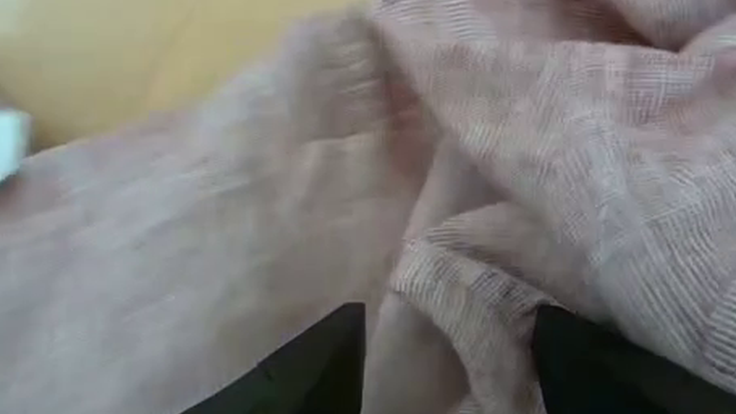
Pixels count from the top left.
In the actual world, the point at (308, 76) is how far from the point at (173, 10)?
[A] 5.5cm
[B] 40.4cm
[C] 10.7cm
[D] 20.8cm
A
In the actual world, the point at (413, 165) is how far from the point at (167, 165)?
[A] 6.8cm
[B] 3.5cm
A
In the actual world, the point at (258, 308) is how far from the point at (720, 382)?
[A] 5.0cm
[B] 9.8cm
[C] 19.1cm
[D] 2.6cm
B
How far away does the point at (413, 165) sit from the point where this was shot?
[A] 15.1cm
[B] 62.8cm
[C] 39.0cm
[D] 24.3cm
A
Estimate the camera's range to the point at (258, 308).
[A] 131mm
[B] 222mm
A
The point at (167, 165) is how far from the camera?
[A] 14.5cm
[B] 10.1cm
A
